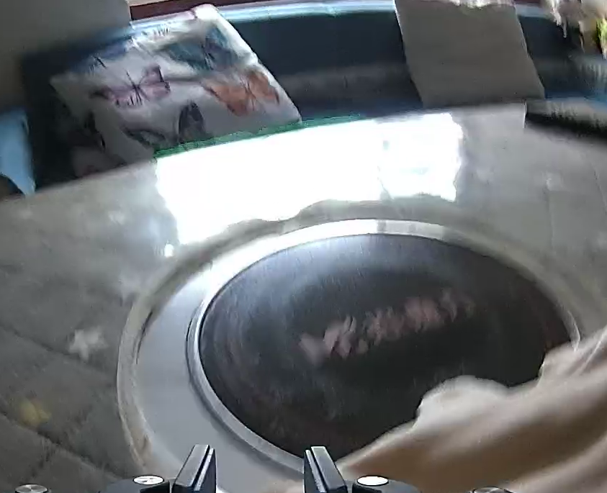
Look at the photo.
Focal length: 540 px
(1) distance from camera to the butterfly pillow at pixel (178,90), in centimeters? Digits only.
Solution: 147.1
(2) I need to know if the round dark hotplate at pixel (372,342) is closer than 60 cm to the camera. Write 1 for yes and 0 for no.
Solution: 1
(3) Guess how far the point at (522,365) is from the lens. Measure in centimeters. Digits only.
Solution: 27.5
